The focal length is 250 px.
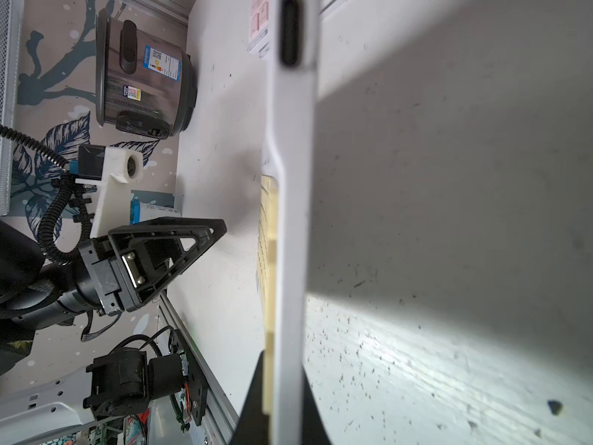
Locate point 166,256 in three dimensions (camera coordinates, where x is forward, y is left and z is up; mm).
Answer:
(229, 124, -30)

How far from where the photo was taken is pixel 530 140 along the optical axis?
0.397 feet

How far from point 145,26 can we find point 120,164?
0.627 metres

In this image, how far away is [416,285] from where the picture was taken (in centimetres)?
15.7

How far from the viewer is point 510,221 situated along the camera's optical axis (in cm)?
12.5

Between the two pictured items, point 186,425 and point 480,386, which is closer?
point 480,386

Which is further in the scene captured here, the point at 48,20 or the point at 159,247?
the point at 48,20

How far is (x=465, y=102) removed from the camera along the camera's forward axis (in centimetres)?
14.1

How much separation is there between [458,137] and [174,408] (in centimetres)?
61.4

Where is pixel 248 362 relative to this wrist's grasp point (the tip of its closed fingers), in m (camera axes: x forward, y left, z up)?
(0.207, 0.053, -0.110)

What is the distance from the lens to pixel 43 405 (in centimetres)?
31.9

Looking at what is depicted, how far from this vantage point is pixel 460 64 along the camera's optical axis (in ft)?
0.472

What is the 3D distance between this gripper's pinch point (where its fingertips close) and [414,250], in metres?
0.106

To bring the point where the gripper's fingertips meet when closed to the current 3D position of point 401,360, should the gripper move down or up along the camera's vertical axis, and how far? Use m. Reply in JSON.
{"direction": "down", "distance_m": 0.030}

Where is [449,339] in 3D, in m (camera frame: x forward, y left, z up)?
(0.143, -0.082, -0.059)

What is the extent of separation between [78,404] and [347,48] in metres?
0.524

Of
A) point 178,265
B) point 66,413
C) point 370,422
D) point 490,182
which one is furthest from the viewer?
point 66,413

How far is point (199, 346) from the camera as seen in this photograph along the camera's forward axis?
443mm

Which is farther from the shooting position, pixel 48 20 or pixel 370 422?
pixel 48 20

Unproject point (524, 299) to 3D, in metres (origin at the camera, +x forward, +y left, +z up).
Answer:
(0.121, -0.102, -0.032)

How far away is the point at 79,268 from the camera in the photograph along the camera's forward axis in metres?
0.218

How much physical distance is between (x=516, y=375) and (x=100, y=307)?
310 mm

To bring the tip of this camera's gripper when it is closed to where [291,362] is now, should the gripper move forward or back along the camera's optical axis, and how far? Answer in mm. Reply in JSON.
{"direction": "back", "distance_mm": 43}

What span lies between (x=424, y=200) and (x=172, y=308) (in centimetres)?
62.8

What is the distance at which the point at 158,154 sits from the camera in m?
0.670

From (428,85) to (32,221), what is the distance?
2.572 feet

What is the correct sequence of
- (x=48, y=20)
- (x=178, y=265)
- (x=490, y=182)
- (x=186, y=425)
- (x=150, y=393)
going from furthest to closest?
(x=48, y=20) > (x=186, y=425) > (x=150, y=393) > (x=178, y=265) > (x=490, y=182)
